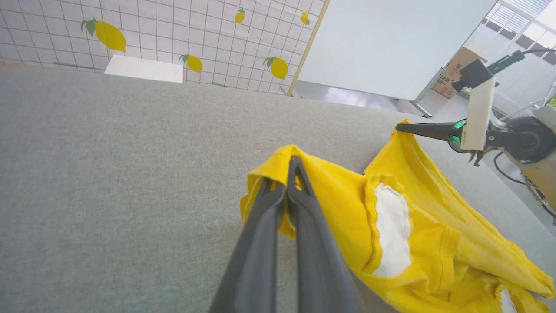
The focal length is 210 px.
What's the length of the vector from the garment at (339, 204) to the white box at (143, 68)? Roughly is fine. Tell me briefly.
Looks like 0.80 m.

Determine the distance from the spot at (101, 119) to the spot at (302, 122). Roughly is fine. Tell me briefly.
About 0.28 m.

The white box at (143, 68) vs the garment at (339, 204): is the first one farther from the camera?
Yes

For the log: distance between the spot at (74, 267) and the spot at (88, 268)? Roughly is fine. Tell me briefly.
They're about 0.01 m apart.

